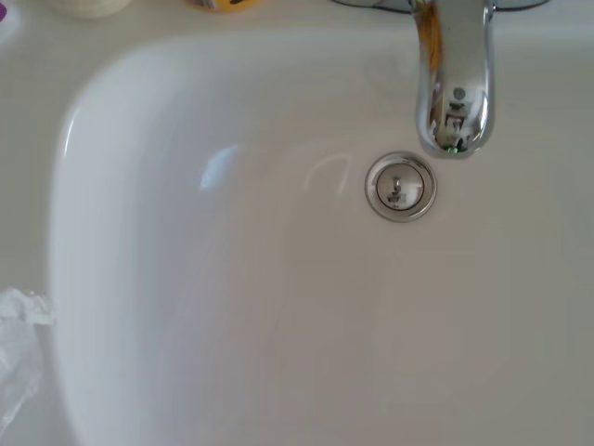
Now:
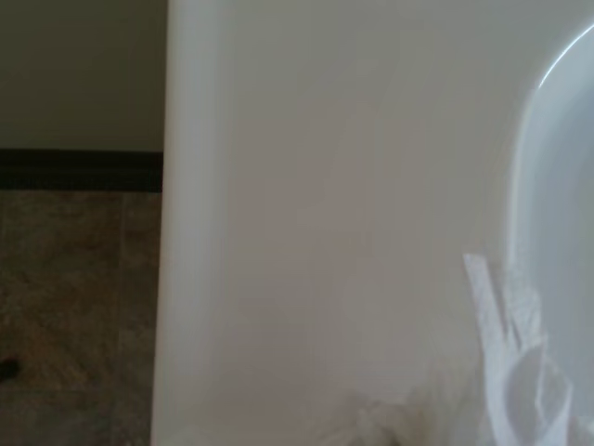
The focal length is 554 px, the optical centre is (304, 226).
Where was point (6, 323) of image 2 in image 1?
out of view
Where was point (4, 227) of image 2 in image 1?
out of view
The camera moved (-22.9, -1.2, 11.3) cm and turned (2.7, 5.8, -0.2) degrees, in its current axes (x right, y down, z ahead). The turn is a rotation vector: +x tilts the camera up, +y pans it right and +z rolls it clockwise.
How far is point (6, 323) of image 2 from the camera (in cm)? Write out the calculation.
Same point in image 1: out of view, so can't triangulate
Depth by eye ≈ 99.0 cm
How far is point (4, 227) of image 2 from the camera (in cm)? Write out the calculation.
Same point in image 1: out of view, so can't triangulate
Depth by eye ≈ 100.9 cm
